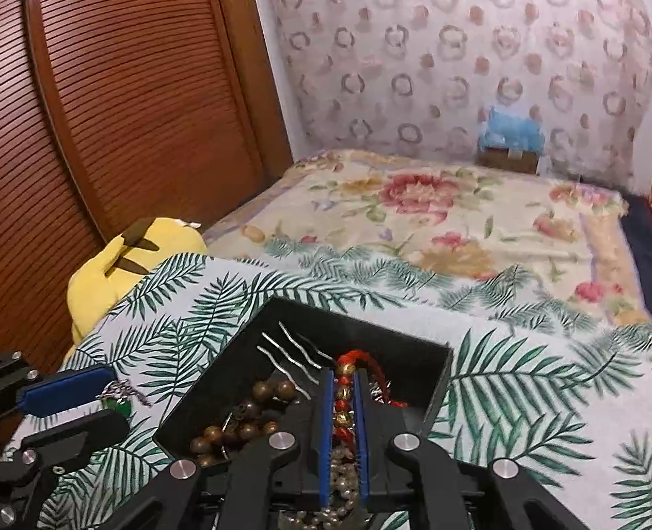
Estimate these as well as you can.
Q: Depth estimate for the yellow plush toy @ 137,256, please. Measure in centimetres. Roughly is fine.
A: It's about 62 centimetres away.
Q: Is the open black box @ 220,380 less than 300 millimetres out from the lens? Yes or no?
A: yes
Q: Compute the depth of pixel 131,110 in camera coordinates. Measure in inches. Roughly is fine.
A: It's roughly 29 inches from the lens.
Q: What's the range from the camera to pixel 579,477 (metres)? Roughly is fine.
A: I'd estimate 0.11 metres.
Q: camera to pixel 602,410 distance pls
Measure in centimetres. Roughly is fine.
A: 14 centimetres or so.
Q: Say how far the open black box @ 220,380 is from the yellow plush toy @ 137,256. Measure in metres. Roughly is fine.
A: About 0.57 metres.
